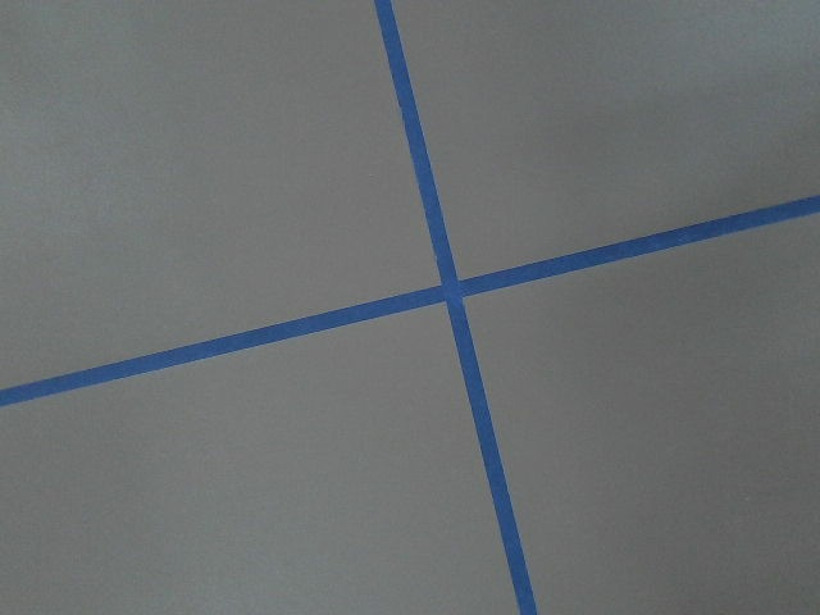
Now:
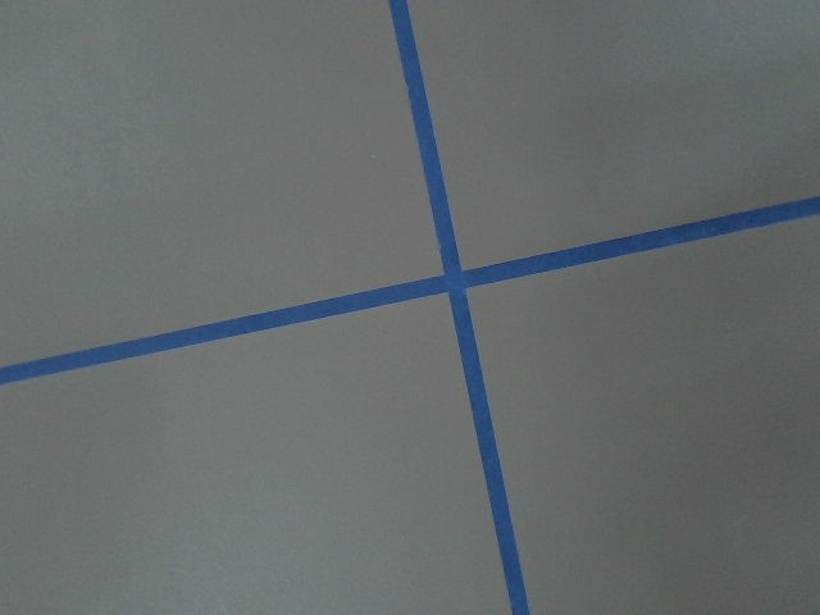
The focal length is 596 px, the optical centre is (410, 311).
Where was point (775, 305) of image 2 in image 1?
[760, 305]
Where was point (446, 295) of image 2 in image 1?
[444, 304]
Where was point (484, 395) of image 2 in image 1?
[484, 401]
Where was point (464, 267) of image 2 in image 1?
[460, 277]
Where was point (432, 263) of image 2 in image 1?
[429, 274]
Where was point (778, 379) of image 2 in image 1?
[767, 377]
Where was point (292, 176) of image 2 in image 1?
[293, 194]
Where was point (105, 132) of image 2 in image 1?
[113, 158]
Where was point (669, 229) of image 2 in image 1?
[654, 236]
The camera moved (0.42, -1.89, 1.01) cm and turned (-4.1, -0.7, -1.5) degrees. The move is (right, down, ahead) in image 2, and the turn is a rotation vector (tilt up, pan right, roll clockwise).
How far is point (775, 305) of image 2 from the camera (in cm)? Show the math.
In image 1: (760, 305)
Lens distortion: small
With the camera's turn undone = (760, 305) rotated by (4.1, 0.7, 1.5) degrees = (771, 271)
Shift in y = 271 - 305 = -34 px
Pixels from centre = 271 - 311 = -40 px
Depth = (focal length × move down - pixels from centre × move ahead) / shift = (596 × (-1.89) - (-40) × 1.01) / (-34) = (-1126.44 - (-40.4)) / (-34) = -1086.04 / (-34) = 31.9 cm
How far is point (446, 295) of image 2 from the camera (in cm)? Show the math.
In image 1: (444, 304)
Lens distortion: small
With the camera's turn undone = (444, 304) rotated by (4.1, 0.7, 1.5) degrees = (452, 262)
Shift in y = 262 - 295 = -33 px
Pixels from centre = 262 - 311 = -49 px
Depth = (focal length × move down - pixels from centre × move ahead) / shift = (596 × (-1.89) - (-49) × 1.01) / (-33) = (-1126.44 - (-49.49)) / (-33) = -1076.95 / (-33) = 32.6 cm
